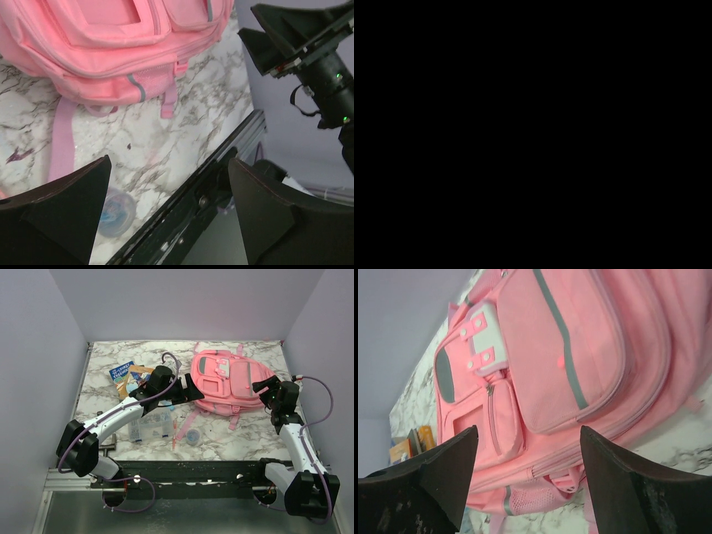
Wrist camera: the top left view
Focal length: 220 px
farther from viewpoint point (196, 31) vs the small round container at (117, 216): point (196, 31)
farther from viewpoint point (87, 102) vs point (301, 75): point (301, 75)
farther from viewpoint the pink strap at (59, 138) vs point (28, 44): pink strap at (59, 138)
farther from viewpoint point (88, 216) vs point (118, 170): point (118, 170)
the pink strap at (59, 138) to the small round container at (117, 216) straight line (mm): 124
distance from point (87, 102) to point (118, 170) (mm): 133
